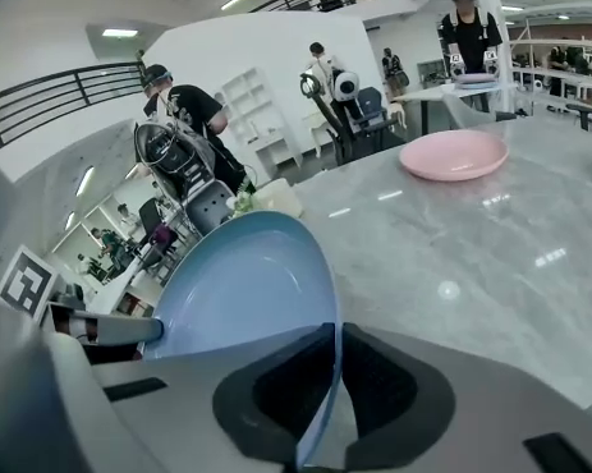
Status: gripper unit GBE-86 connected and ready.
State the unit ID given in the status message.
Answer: GBE-86
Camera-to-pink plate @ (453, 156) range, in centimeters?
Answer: 34.1 cm
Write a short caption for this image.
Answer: A gripper holds a blue plate at the edge of a marbled table in a busy workspace.
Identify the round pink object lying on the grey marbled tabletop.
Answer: It is a shallow pink plate.
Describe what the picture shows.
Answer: A dark-tipped gripper grasps the rim of a blue plate beside a glossy grey table with a pink plate on it, while several people stand or work among chairs, shelves and tables in a large white room.
